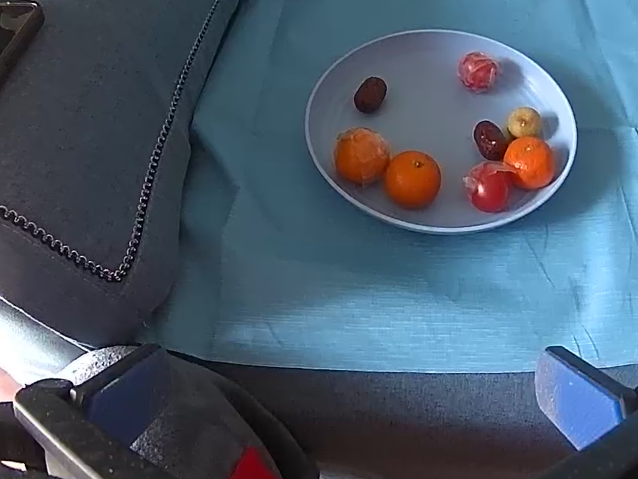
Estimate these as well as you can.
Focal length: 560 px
Grasp planning: width of the pale blue plate at x=430, y=114? Use cm. No need to be exact. Tell me briefly.
Somewhere near 20 cm.
How wide does the small orange at x=412, y=176 measure? Use cm. No need to be exact. Tell me briefly.
About 4 cm.
If I'm looking through this camera, how far away is the blue sofa armrest at x=54, y=226? Use cm. No need to be exact. Tell me briefly.
That's 26 cm.
